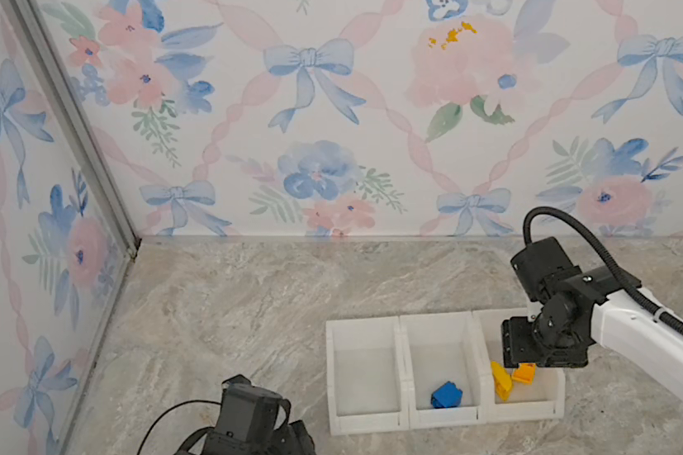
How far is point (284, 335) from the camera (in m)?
1.088
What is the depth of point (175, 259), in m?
1.209
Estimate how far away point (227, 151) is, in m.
1.111
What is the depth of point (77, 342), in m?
1.088
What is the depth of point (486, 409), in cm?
94.8
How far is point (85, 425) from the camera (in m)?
0.981
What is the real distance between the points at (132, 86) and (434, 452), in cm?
76.5
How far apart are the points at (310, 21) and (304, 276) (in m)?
0.449
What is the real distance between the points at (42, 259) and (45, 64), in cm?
29.8
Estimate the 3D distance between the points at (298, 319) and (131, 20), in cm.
53.7
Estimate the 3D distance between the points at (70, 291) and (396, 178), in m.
0.609
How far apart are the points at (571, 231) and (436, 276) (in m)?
0.308
